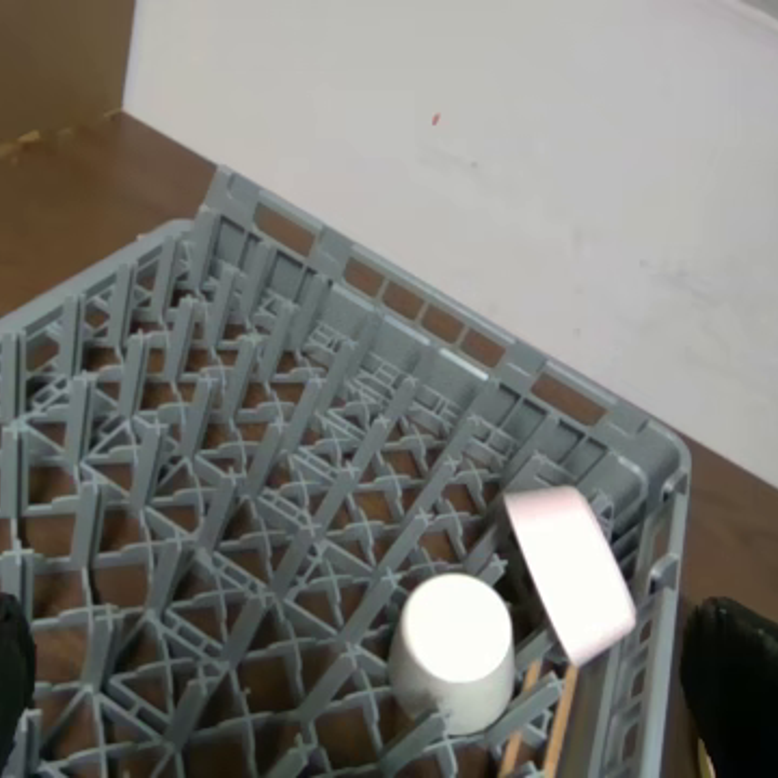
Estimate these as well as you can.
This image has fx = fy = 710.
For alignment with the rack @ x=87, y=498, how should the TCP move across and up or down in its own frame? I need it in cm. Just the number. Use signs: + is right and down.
[-16.1, 17.5]

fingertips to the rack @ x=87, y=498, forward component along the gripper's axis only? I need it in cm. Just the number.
28.4

